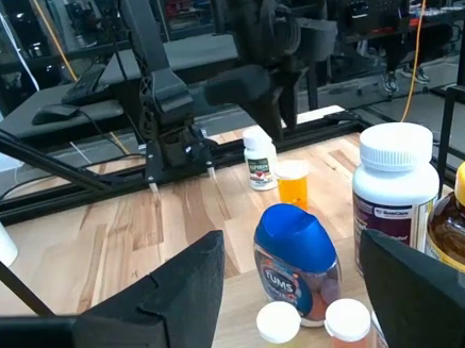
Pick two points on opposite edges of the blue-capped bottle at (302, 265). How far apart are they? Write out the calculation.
Physical size ≈ 6.2 cm
Edges: (257, 268), (338, 263)
Size in the image = √((338 − 257)² + (268 − 263)²) = 81 px
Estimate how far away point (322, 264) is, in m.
0.231
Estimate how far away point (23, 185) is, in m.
0.685
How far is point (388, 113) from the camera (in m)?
2.943
